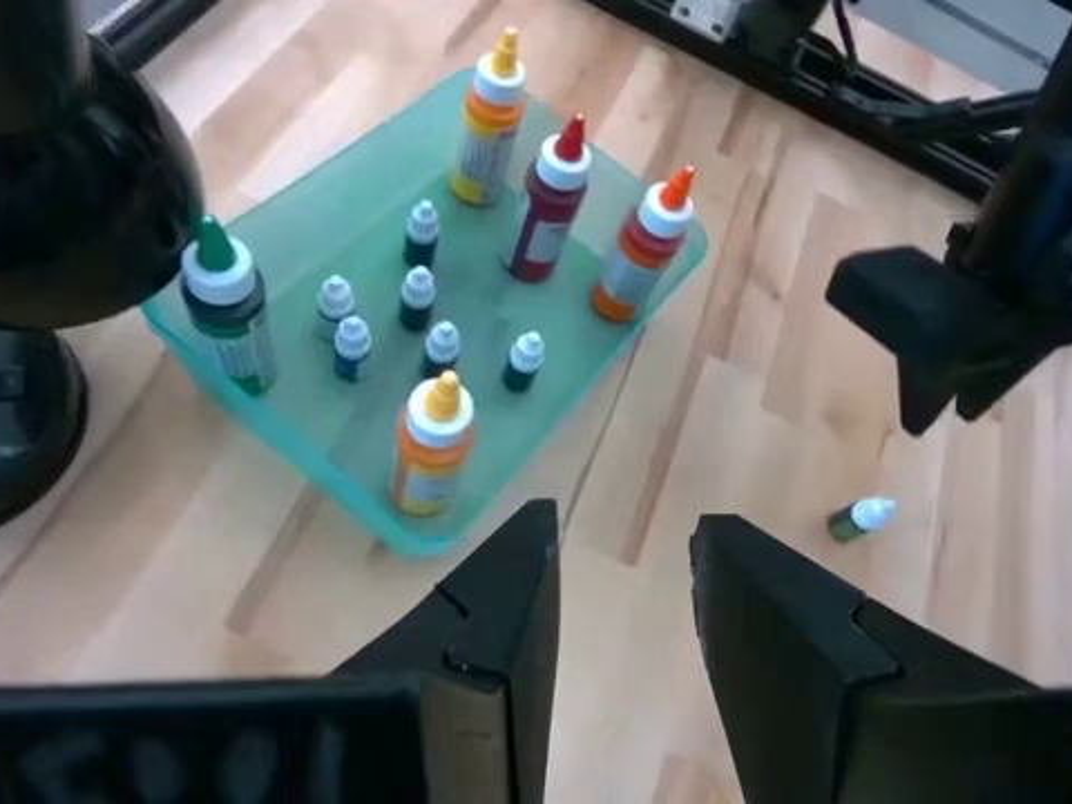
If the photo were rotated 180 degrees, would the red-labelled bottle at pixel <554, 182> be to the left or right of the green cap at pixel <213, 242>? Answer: Left.
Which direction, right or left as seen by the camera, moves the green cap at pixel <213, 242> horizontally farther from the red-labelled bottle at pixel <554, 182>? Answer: Left.
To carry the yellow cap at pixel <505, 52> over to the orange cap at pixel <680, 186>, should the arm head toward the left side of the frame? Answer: No.
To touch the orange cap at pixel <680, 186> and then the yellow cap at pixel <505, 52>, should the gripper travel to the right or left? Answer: Left.
